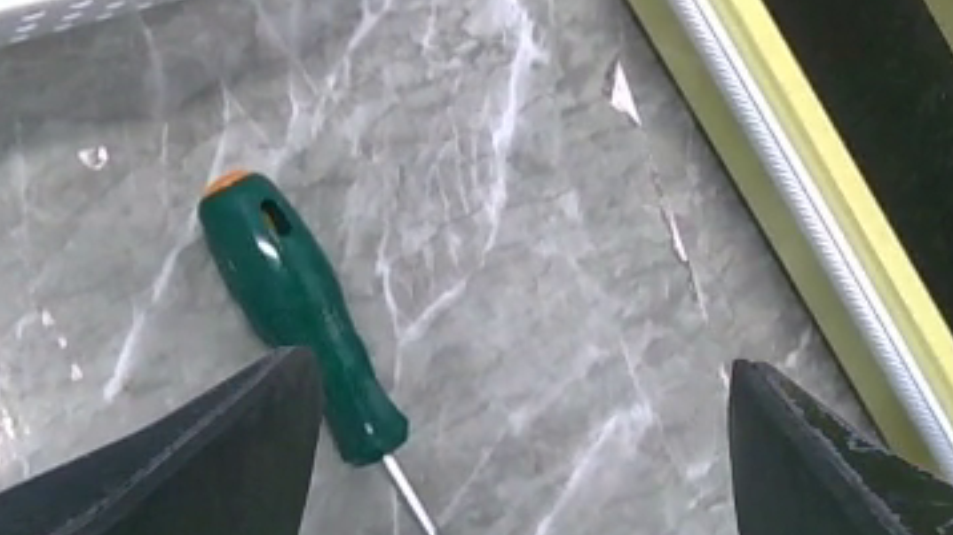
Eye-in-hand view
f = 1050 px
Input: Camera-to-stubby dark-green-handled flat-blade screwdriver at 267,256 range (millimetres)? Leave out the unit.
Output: 278
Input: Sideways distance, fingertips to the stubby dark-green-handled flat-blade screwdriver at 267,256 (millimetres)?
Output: 74 to the left
